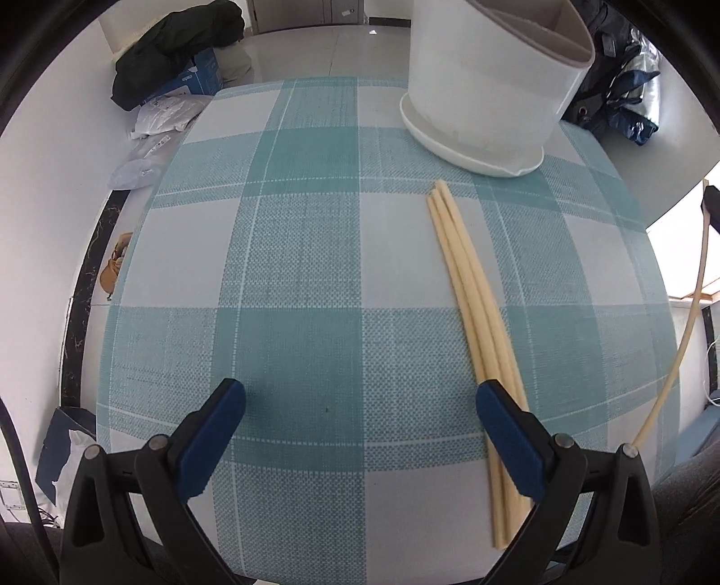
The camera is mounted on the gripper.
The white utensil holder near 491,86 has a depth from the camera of nine centimetres.
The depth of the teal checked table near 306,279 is thirteen centimetres.
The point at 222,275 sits thirteen centimetres from the camera.
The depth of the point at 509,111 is eleven centimetres.
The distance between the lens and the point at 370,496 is ten centimetres.
